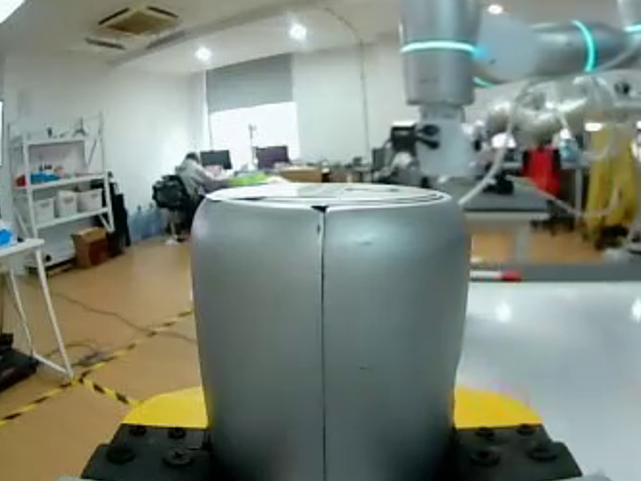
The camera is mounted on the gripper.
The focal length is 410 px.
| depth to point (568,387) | 34.3 centimetres |
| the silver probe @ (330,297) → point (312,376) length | 1.4 centimetres |
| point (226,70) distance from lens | 526.8 centimetres |
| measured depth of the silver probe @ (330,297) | 6.2 centimetres |
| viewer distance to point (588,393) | 32.5 centimetres |
